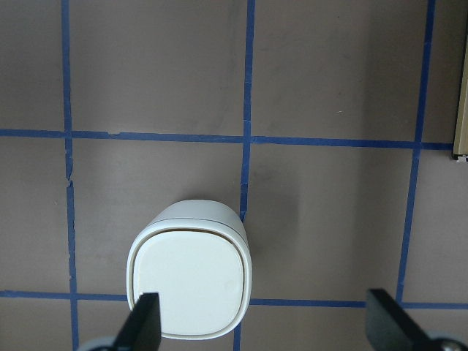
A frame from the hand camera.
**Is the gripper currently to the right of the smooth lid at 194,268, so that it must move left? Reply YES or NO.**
YES

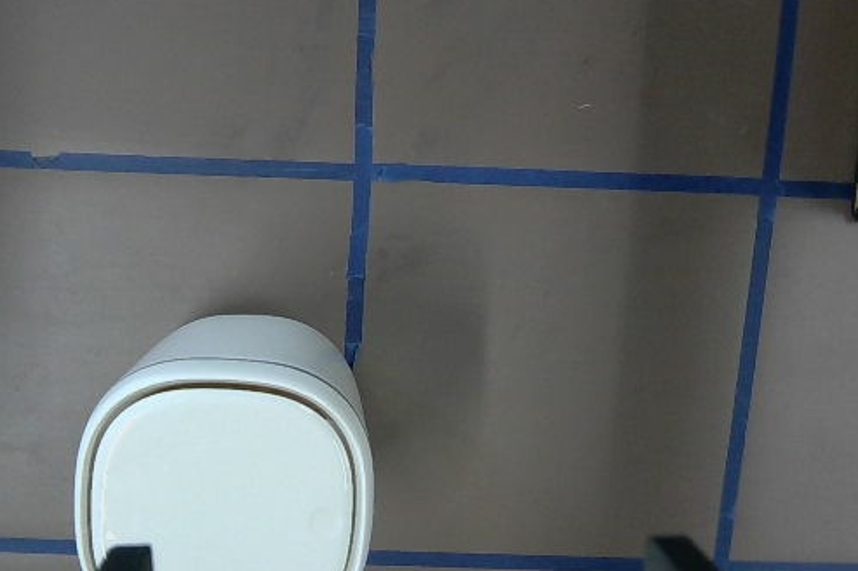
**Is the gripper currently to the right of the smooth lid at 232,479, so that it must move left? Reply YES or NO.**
YES

